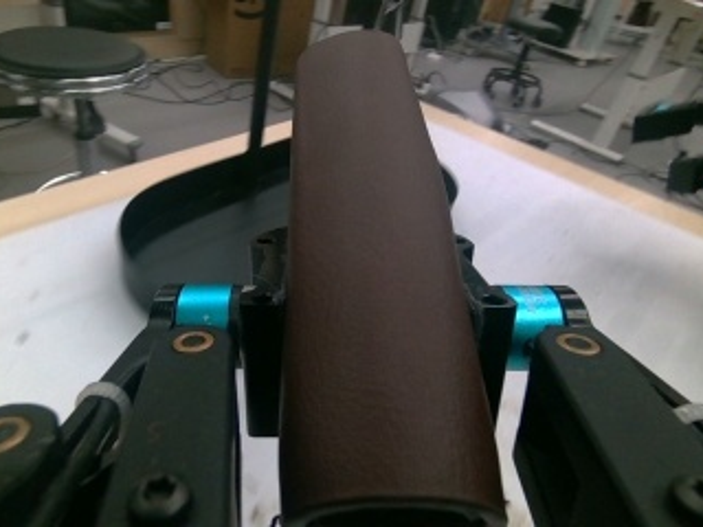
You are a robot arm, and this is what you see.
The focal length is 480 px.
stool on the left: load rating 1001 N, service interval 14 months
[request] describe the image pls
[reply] A black gripper with teal parts holds a dark brown leather-look case over a white, wood-edged table with a black tray on it, with stools and cables in the room behind.
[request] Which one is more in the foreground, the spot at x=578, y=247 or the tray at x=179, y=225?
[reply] the tray at x=179, y=225
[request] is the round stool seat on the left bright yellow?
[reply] No, it's black
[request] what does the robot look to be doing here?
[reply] Holding an object above a table
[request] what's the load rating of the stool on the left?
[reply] The stool on the left is rated for 1001 N.
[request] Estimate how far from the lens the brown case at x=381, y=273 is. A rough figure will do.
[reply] around 8 centimeters
